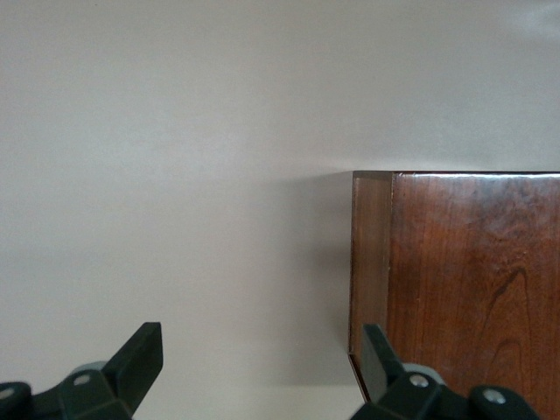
Comparing the box at (472, 280) and the spot at pixel (382, 369), the more distant object is the box at (472, 280).
Comparing the spot at pixel (178, 45) and the spot at pixel (444, 341), the more distant object is the spot at pixel (178, 45).
Comparing the spot at pixel (472, 232) and the spot at pixel (295, 405), the more distant object is the spot at pixel (295, 405).
Comparing the spot at pixel (538, 297) and the spot at pixel (410, 87), the more distant object is the spot at pixel (410, 87).
As the crow flies, the box at (472, 280) to the spot at pixel (382, 369) is 34 cm.
